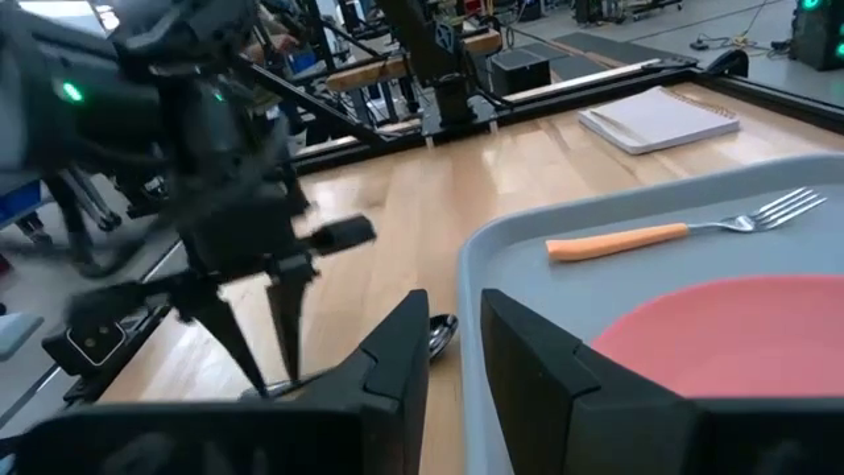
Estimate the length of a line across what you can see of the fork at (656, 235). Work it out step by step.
Actual span ~ 21.8 cm
Opposite edges: (550, 257), (826, 200)
Span in pixels = sqrt((826 - 550)**2 + (257 - 200)**2) = 282 px
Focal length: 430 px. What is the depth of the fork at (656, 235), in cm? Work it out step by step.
Depth = focal length * actual span / span in pixels = 430 * 21.8 / 282 = 33.2 cm
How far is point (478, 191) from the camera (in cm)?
52.2
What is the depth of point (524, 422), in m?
0.080
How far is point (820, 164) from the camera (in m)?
0.352
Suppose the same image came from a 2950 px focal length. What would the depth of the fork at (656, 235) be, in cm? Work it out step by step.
Depth = focal length * actual span / span in pixels = 2950 * 21.8 / 282 = 228.0 cm
